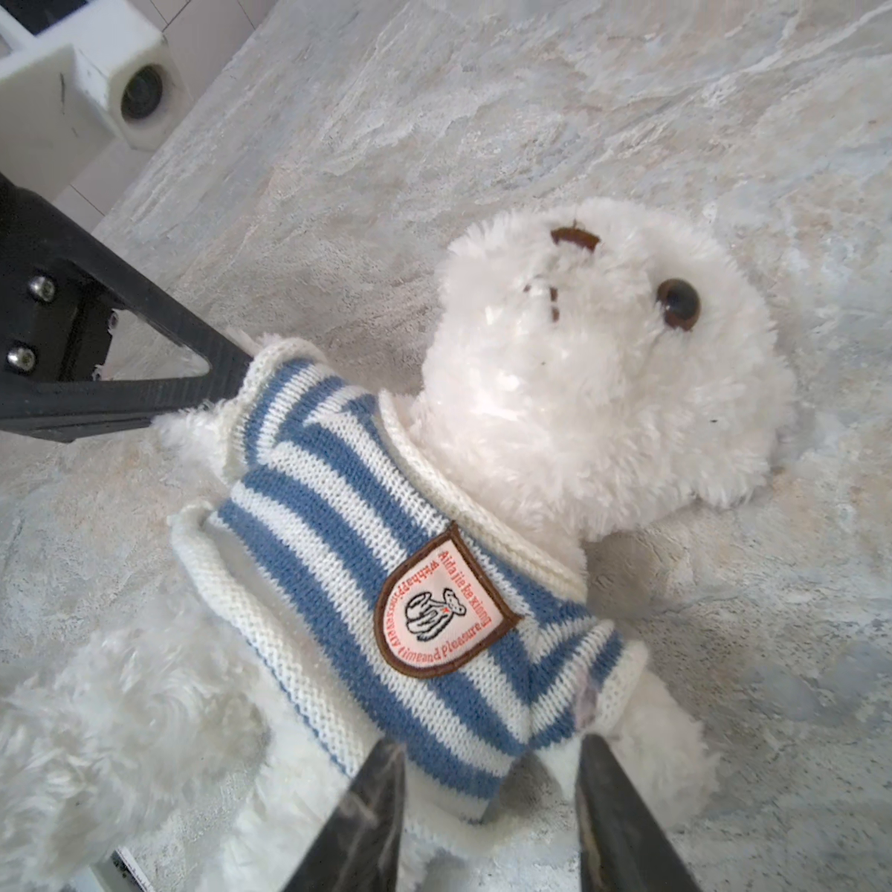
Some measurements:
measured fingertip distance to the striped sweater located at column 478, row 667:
4.1 cm
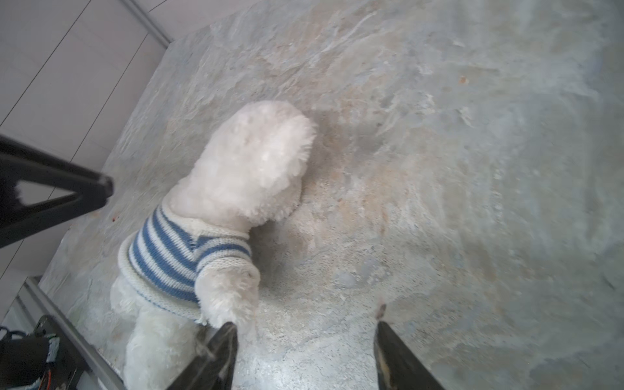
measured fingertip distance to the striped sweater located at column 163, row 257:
15.1 cm
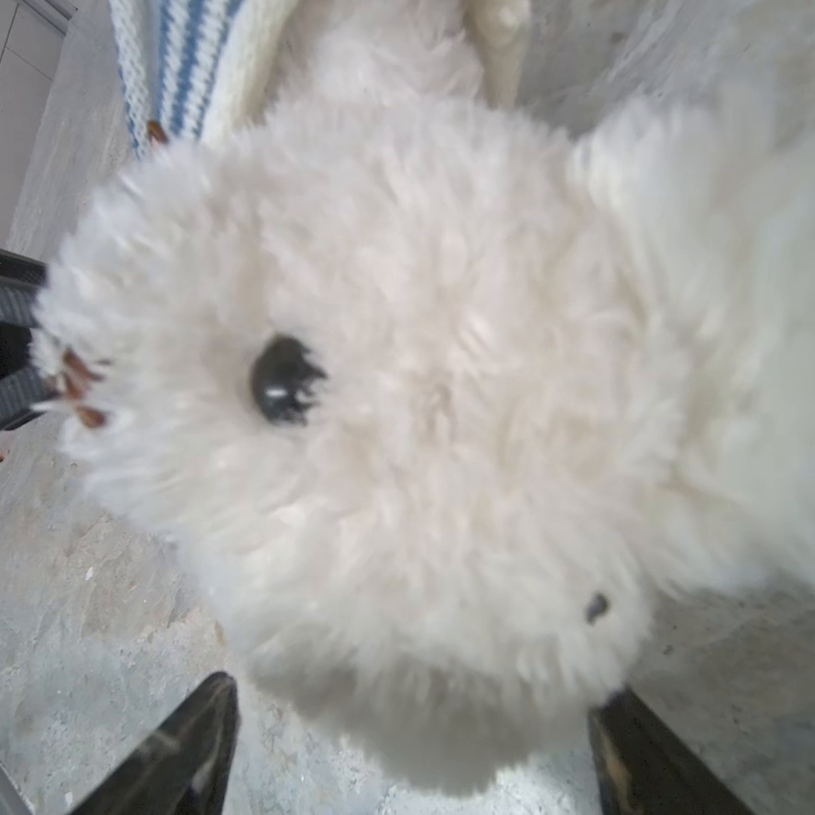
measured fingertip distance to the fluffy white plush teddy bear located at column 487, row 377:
6.6 cm
